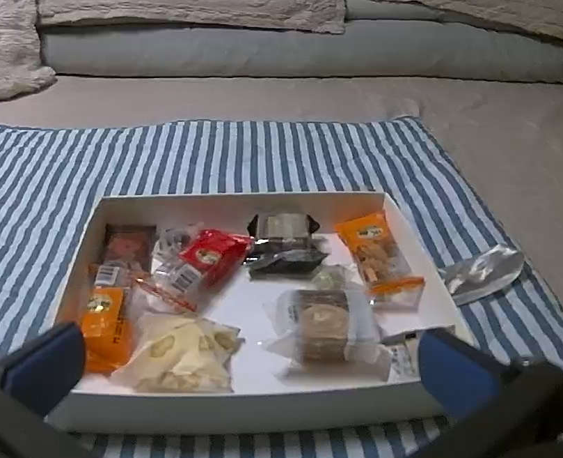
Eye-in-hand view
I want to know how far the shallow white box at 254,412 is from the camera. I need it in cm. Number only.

33.6

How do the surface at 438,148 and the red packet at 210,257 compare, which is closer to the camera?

red packet at 210,257

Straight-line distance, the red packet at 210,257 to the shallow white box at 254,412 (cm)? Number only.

17.8

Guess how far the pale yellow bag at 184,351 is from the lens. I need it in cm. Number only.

36.9

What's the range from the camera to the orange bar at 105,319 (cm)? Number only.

39.0

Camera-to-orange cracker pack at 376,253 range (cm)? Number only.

50.1

